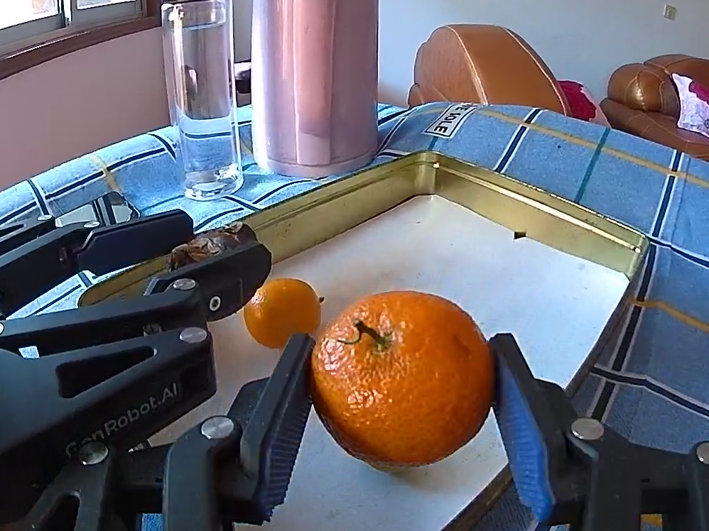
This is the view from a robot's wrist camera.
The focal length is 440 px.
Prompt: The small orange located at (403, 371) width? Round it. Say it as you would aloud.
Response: four centimetres

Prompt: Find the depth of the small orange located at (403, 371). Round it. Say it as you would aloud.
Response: nine centimetres

